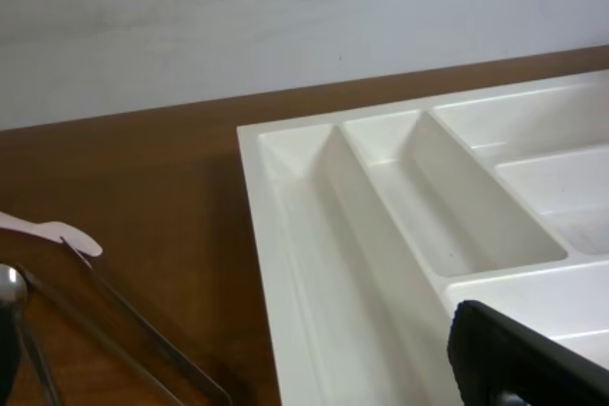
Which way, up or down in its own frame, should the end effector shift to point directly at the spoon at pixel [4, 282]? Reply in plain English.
The gripper should go down.
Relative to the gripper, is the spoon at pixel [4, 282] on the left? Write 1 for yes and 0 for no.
1
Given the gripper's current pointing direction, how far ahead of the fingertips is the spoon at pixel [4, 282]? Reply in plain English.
The spoon at pixel [4, 282] is 19.8 centimeters ahead.
